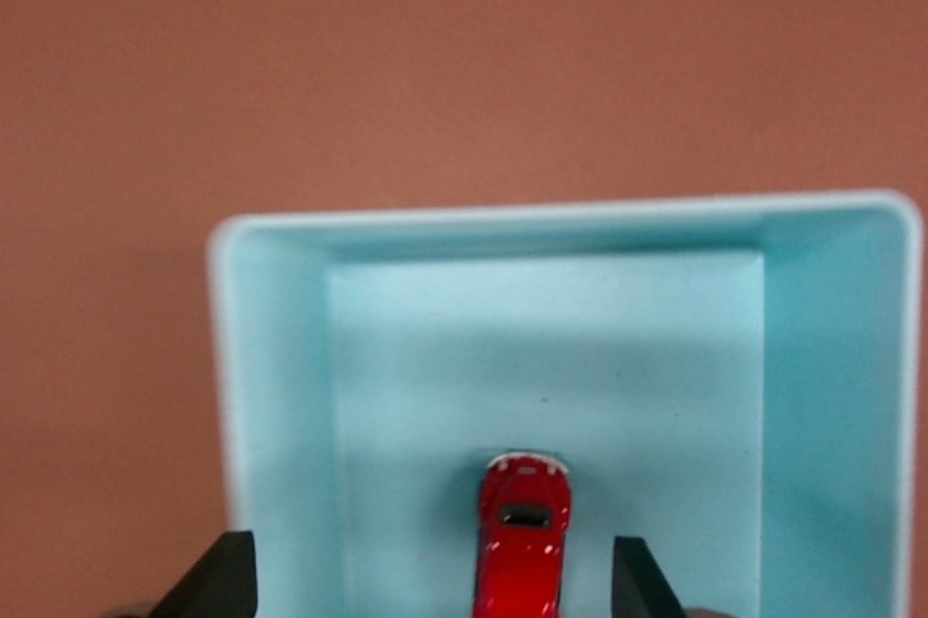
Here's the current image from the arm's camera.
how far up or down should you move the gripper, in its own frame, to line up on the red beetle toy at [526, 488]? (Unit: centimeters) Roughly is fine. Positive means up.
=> -3
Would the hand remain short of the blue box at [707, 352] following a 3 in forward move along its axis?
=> yes
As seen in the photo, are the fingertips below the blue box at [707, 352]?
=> yes
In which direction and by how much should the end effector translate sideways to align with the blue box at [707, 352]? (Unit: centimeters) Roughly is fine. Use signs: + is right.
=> 13
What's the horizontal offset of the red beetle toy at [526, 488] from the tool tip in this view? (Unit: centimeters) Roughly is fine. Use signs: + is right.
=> 3
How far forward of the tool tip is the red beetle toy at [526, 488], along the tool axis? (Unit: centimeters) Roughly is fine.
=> 13
